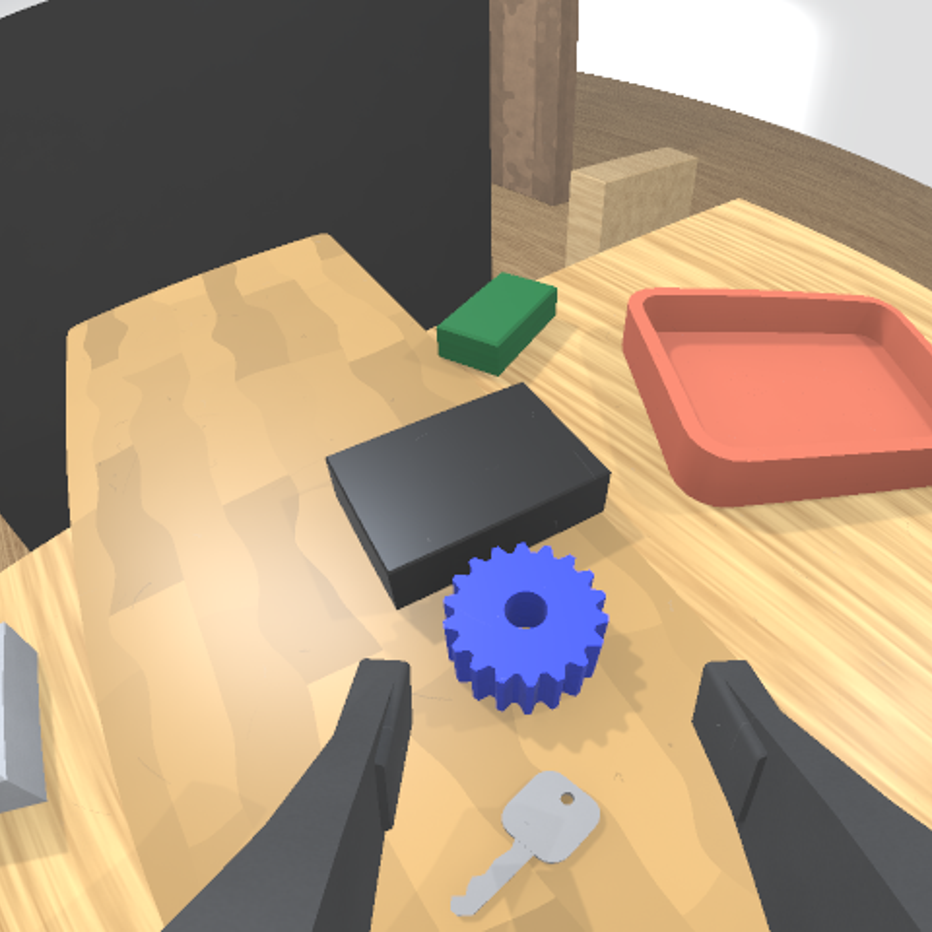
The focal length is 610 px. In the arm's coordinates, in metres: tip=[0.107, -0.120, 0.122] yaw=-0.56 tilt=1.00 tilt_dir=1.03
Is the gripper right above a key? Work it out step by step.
Key: pixel (534, 833)
Spot straight below the gripper: (542, 764)
Gap right in the picture ≈ -0.003 m
Gap up in the picture ≈ -0.022 m
Picture right, in the arm's axes = (cos(yaw), sin(yaw)) = (cos(-0.56), sin(-0.56)) = (0.847, -0.531)
Picture up, in the arm's axes = (-sin(yaw), cos(yaw)) = (0.531, 0.847)
Move = gap right × picture right + gap up × picture up = -0.003 × (0.847, -0.531) + (-0.022) × (0.531, 0.847) = (-0.014, -0.017) m
New position = tip + move = (0.107, -0.120) + (-0.014, -0.017) = (0.093, -0.137) m
Length of the move = √((-0.014)² + (-0.017)²) = 0.022 m
Lined up (within 0.02 m)? 0.022 ≥ 0.02, so no
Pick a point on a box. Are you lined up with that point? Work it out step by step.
Box: pixel (465, 488)
Spot straight below the gripper: (542, 764)
Gap right in the picture ≈ -0.025 m
Gap up in the picture ≈ 0.089 m
Picture right, in the arm's axes = (cos(yaw), sin(yaw)) = (cos(-0.56), sin(-0.56)) = (0.847, -0.531)
Picture up, in the arm's axes = (-sin(yaw), cos(yaw)) = (0.531, 0.847)
Move = gap right × picture right + gap up × picture up = -0.025 × (0.847, -0.531) + 0.089 × (0.531, 0.847) = (0.026, 0.089) m
New position = tip + move = (0.107, -0.120) + (0.026, 0.089) = (0.133, -0.031) m
Length of the move = √(0.026² + 0.089²) = 0.093 m
Lined up (within 0.02 m)? 0.093 ≥ 0.02, so no
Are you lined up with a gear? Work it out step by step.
Gear: pixel (525, 606)
Spot straight below the gripper: (542, 764)
Gap right in the picture ≈ -0.005 m
Gap up in the picture ≈ 0.048 m
Picture right, in the arm's axes = (cos(yaw), sin(yaw)) = (cos(-0.56), sin(-0.56)) = (0.847, -0.531)
Picture up, in the arm's axes = (-sin(yaw), cos(yaw)) = (0.531, 0.847)
Move = gap right × picture right + gap up × picture up = -0.005 × (0.847, -0.531) + 0.048 × (0.531, 0.847) = (0.021, 0.043) m
New position = tip + move = (0.107, -0.120) + (0.021, 0.043) = (0.128, -0.077) m
Length of the move = √(0.021² + 0.043²) = 0.048 m
Lined up (within 0.02 m)? 0.048 ≥ 0.02, so no
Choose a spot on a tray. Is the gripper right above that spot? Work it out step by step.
Tray: pixel (797, 395)
Spot straight below the gripper: (542, 764)
Gap right in the picture ≈ 0.135 m
Gap up in the picture ≈ 0.169 m
Picture right, in the arm's axes = (cos(yaw), sin(yaw)) = (cos(-0.56), sin(-0.56)) = (0.847, -0.531)
Picture up, in the arm's axes = (-sin(yaw), cos(yaw)) = (0.531, 0.847)
Move = gap right × picture right + gap up × picture up = 0.135 × (0.847, -0.531) + 0.169 × (0.531, 0.847) = (0.204, 0.071) m
New position = tip + move = (0.107, -0.120) + (0.204, 0.071) = (0.311, -0.049) m
Length of the move = √(0.204² + 0.071²) = 0.216 m
Lined up (within 0.02 m)? 0.216 ≥ 0.02, so no
